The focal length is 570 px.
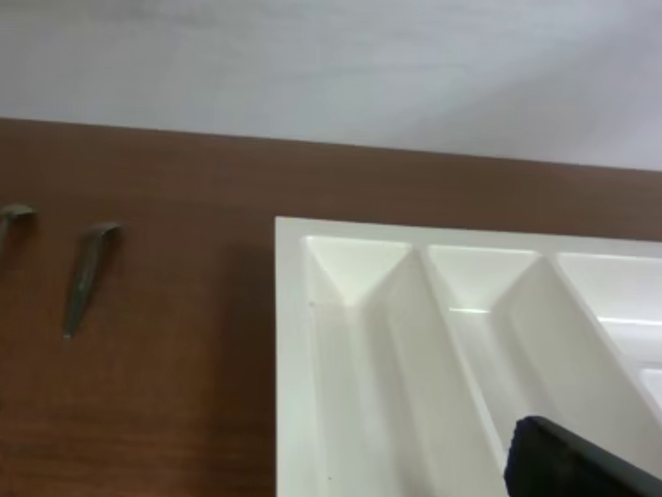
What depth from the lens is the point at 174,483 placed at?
0.850 feet

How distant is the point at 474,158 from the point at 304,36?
22.0 cm

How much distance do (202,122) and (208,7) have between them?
0.116m

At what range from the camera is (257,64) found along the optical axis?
57.2 centimetres

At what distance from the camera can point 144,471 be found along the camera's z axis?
261 millimetres

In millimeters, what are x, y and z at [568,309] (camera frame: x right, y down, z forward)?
(132, 35, 346)

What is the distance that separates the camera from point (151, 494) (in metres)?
0.252

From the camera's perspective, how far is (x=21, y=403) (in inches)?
11.02

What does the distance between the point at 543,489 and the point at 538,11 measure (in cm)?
56.4

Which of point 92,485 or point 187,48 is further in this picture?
point 187,48

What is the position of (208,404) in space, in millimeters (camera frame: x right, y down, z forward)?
(-67, 84, 301)

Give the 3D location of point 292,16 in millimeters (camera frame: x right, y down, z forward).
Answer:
(-39, -224, 551)

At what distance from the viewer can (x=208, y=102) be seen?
23.20 inches

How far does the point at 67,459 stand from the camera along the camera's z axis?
0.850 ft

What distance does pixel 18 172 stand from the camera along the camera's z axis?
483 mm

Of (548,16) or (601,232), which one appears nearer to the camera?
(601,232)

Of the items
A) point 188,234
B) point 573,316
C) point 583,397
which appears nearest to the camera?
point 583,397

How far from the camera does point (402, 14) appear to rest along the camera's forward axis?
55.8 cm

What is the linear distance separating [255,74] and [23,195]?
10.17 inches

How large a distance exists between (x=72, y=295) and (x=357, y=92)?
363 millimetres

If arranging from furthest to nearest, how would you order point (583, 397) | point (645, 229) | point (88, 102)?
point (88, 102) > point (645, 229) > point (583, 397)

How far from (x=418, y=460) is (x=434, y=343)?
6.0 centimetres

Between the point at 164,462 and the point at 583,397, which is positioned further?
the point at 583,397
